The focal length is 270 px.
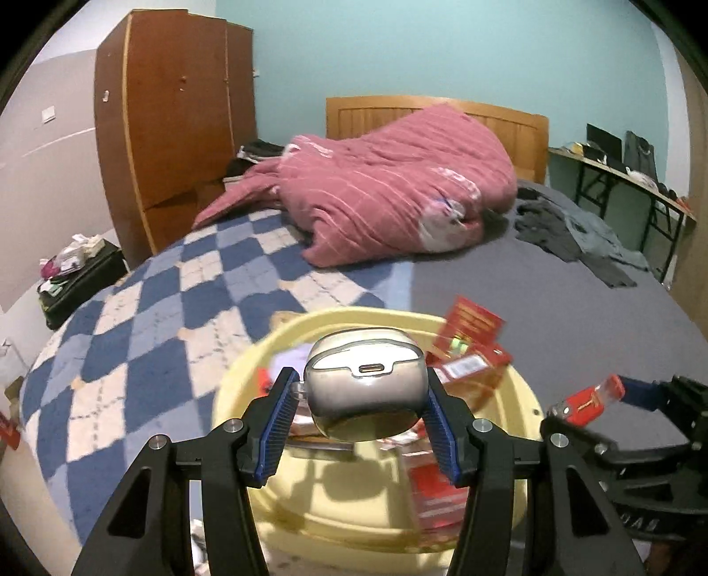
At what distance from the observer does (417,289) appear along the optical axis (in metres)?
0.506

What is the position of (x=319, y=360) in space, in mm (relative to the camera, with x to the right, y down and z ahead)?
(-16, 23, 103)

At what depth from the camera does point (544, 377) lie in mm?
326

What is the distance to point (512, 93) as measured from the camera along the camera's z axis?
4.200 ft

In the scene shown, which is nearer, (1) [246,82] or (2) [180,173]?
(2) [180,173]

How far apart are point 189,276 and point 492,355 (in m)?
0.610

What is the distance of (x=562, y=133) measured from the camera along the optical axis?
4.309 ft

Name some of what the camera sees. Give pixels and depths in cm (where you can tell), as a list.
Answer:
- silver earbud case (365, 385): 9.5 cm
- checked blanket (155, 319): 42.3 cm
- wooden wardrobe (172, 128): 100.8 cm
- yellow basin (521, 399)
- lighter (590, 400)
- desk (618, 176)

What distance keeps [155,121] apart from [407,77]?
5.199 ft

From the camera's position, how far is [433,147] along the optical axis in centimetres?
67.9

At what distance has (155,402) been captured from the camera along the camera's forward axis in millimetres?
287

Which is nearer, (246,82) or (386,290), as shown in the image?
(386,290)

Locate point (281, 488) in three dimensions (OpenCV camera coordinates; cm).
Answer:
(-7.9, 18.4, 21.7)

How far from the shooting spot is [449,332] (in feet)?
0.888

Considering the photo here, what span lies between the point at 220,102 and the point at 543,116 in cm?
206.6

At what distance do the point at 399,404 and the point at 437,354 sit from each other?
0.185m

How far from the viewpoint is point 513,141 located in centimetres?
143.0

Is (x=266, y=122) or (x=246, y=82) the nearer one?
(x=246, y=82)
